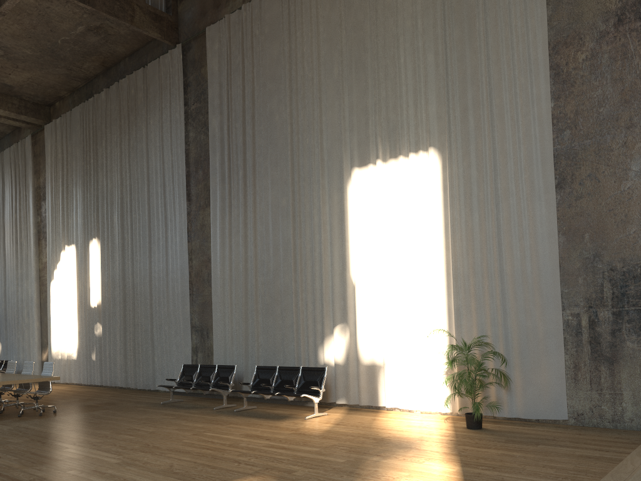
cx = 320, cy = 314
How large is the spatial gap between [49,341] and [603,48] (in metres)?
17.4

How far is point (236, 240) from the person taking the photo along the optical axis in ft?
40.2

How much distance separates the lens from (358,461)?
20.1ft

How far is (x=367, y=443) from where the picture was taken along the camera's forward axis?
707cm

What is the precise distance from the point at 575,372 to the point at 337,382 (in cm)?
420

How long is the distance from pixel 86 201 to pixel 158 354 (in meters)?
5.81

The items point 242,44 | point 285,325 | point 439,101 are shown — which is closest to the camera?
point 439,101

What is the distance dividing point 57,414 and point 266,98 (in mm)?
7725

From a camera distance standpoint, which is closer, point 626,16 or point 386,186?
point 626,16

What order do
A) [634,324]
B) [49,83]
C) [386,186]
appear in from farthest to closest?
1. [49,83]
2. [386,186]
3. [634,324]

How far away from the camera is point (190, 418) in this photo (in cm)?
976

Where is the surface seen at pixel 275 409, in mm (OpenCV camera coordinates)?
(-860, 1800, 10428)

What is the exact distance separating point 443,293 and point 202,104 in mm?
8052

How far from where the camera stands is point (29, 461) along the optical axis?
6662 mm

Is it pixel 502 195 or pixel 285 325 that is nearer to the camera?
pixel 502 195

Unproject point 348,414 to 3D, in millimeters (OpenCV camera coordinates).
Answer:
(492, 1728, 9512)

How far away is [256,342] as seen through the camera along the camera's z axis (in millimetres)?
11790

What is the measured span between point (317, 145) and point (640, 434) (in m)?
7.39

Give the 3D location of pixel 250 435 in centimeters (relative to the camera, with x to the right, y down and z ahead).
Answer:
(-100, 173, 789)

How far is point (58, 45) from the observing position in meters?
14.8

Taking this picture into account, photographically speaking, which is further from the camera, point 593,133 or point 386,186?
point 386,186

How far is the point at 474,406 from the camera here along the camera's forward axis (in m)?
7.59

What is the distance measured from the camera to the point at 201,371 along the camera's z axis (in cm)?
1183
